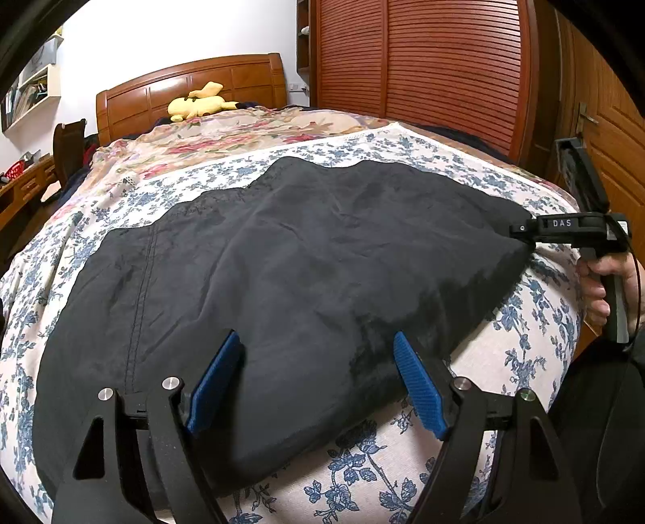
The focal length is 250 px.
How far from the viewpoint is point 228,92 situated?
130.5 cm

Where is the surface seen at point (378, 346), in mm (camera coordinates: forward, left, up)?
(114, -30, -36)

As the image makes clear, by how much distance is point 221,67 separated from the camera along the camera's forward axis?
119.9 centimetres

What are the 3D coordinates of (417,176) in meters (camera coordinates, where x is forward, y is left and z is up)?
(0.285, -0.128, 0.122)

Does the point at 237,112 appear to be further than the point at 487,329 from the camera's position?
Yes

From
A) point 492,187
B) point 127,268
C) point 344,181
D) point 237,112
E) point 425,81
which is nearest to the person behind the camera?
point 127,268

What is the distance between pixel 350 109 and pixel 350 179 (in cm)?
117.6

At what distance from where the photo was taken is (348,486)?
0.304ft

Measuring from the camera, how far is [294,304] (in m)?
0.136

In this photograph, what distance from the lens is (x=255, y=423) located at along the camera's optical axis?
8.9 cm

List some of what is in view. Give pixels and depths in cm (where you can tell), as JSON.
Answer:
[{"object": "yellow plush toy", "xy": [200, 105], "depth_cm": 114.4}, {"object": "door", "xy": [612, 133]}, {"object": "large black garment", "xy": [306, 258], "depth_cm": 16.5}, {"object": "pink-flowered cover", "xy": [226, 136], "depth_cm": 83.3}, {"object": "slatted wardrobe", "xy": [423, 56]}, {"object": "wooden headboard", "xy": [193, 84], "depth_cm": 116.6}]

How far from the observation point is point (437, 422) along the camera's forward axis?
61 millimetres

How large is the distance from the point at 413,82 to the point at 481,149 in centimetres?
43.3

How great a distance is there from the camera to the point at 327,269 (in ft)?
0.506

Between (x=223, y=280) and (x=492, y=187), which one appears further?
(x=492, y=187)

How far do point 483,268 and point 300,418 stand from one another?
0.508 ft

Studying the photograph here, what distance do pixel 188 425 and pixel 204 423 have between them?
10 millimetres

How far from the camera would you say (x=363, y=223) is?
0.204 meters
